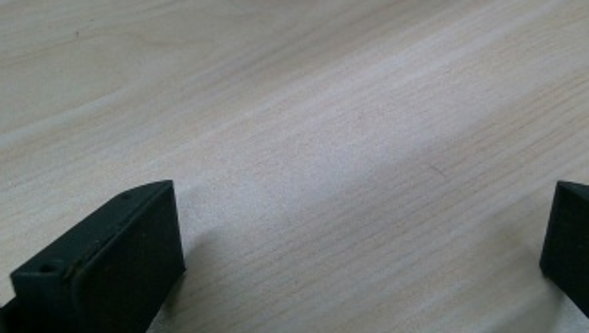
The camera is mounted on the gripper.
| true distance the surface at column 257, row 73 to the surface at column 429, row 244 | 7.5 cm. |
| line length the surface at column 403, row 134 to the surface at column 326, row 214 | 3.4 cm. |
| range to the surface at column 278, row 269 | 9.8 cm. |
